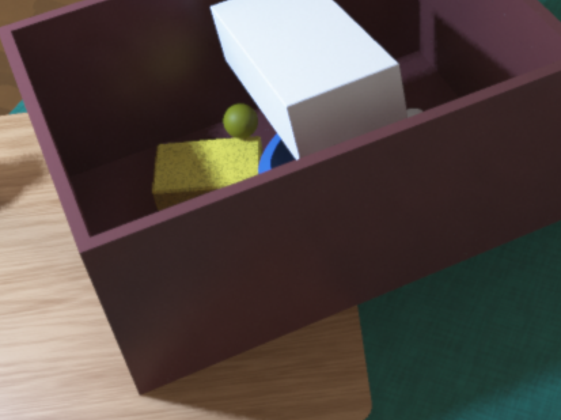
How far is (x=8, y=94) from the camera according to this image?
2433 mm

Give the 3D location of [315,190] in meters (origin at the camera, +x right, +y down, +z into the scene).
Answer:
(0.024, -0.013, 0.660)

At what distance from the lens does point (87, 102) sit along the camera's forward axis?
0.852 m

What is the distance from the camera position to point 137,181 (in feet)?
2.909

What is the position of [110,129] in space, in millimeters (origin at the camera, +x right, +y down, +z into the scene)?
(-152, -72, 882)

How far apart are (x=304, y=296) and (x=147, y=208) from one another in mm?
197

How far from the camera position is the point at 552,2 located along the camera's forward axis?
999 millimetres

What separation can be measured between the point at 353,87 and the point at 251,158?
19.3cm

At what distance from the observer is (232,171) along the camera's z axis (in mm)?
836

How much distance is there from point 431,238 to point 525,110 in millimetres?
125

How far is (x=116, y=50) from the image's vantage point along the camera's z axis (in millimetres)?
827

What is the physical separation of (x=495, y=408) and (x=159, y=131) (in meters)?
0.401

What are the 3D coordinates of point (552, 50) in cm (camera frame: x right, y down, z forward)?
(20.2, -11.8, 71.8)

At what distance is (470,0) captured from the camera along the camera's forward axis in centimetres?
81.6

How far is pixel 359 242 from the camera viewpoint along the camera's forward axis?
2.352 ft

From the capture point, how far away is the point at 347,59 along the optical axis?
0.692 metres
